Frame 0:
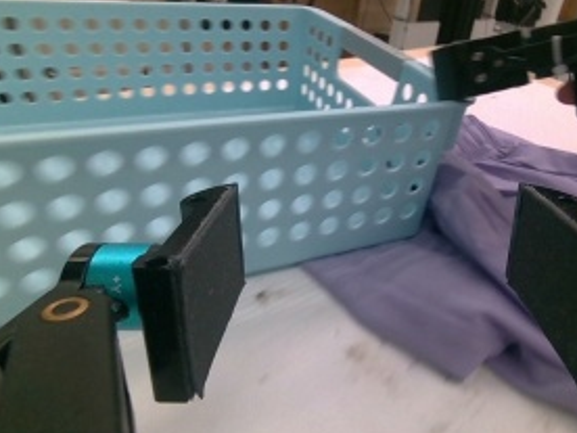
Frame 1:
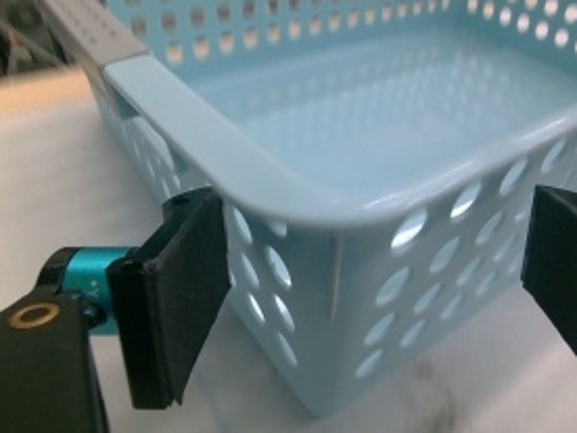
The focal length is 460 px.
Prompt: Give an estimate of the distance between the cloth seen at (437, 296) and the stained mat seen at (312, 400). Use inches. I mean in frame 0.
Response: 3.0 inches

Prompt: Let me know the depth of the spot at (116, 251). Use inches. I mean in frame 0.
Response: 3.2 inches

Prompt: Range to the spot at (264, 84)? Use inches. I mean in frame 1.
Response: 11.2 inches

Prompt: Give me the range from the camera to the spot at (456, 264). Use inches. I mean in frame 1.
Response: 4.1 inches

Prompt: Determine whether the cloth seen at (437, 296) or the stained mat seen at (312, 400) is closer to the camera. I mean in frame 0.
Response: the stained mat

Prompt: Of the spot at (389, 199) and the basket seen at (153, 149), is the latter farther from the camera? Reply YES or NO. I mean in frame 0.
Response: NO

